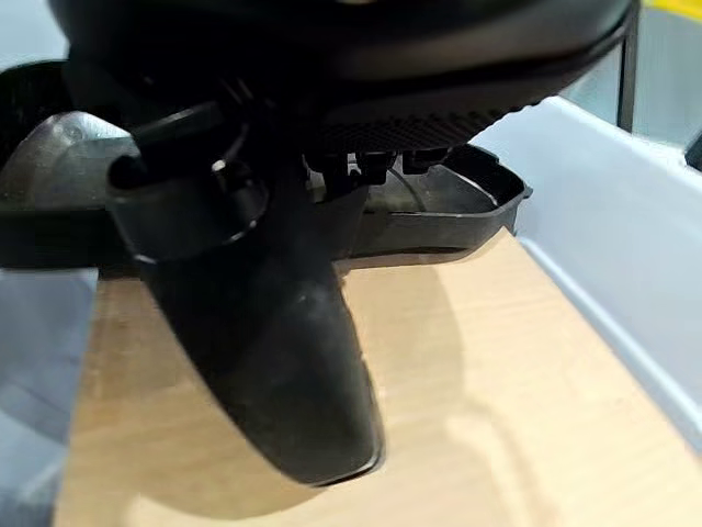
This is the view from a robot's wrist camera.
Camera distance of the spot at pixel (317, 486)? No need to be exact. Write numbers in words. Nine centimetres
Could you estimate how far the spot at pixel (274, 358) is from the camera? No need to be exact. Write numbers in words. Seven centimetres
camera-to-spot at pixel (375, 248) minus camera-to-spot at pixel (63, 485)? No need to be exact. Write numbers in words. Seven centimetres
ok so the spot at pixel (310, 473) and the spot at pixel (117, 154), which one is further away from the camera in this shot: The spot at pixel (117, 154)
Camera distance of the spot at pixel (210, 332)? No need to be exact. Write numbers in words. Six centimetres
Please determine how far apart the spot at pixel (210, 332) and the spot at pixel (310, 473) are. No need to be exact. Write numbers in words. Five centimetres
